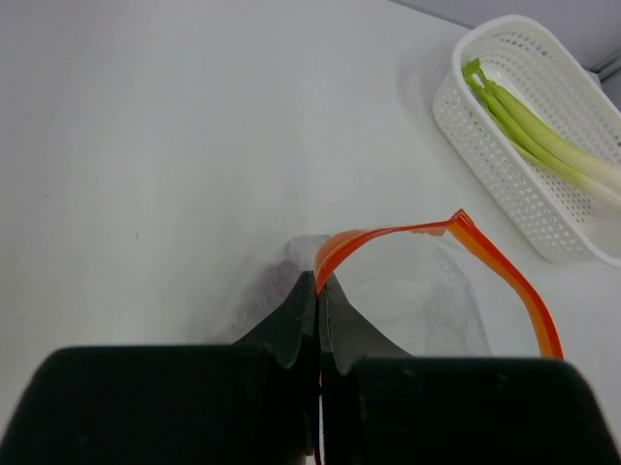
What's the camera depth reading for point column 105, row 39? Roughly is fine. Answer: Approx. 0.41 m.
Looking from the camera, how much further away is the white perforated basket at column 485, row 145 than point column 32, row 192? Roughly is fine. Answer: Approx. 0.13 m.
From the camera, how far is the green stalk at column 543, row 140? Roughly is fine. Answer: Approx. 0.52 m.
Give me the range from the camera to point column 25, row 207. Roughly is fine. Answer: Approx. 0.33 m.
